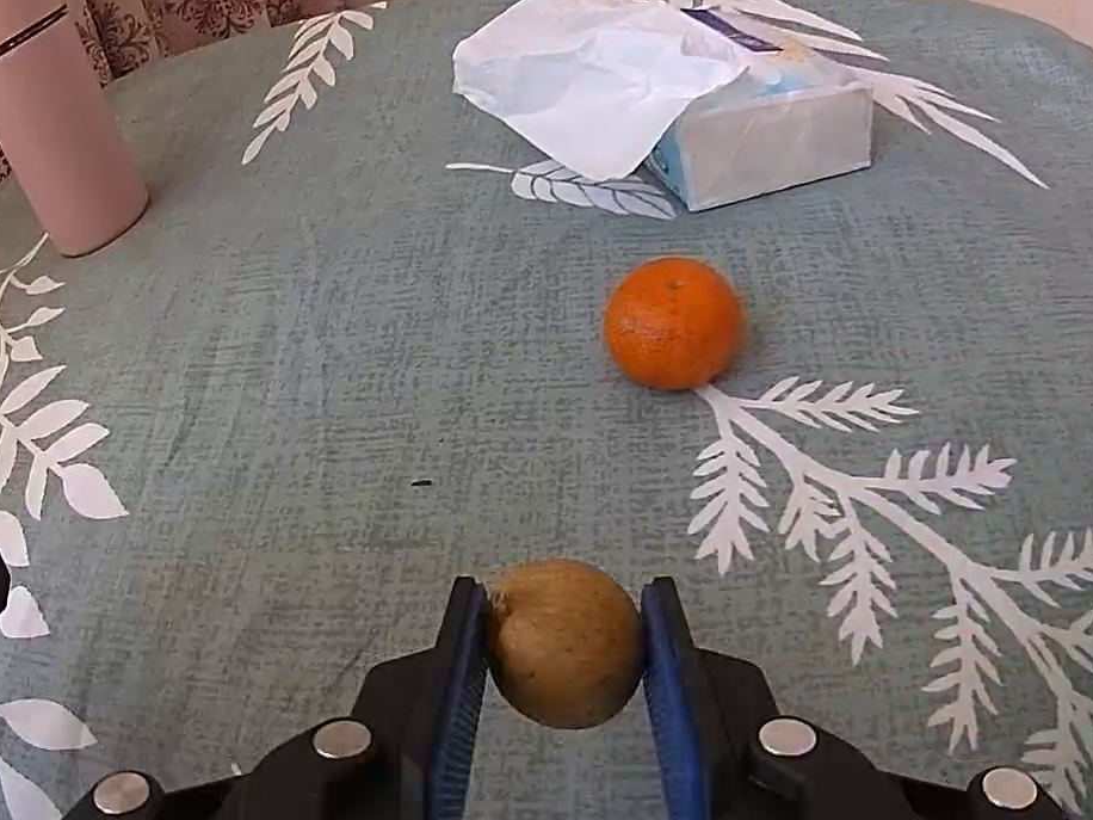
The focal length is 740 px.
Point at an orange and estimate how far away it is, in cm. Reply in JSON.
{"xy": [674, 322], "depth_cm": 20.1}
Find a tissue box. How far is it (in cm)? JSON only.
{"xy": [794, 123], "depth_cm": 25.7}
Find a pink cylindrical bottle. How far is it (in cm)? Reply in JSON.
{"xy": [25, 63], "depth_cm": 25.9}
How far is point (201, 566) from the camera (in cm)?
19.6
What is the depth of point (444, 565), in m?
0.189
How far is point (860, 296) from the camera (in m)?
0.235
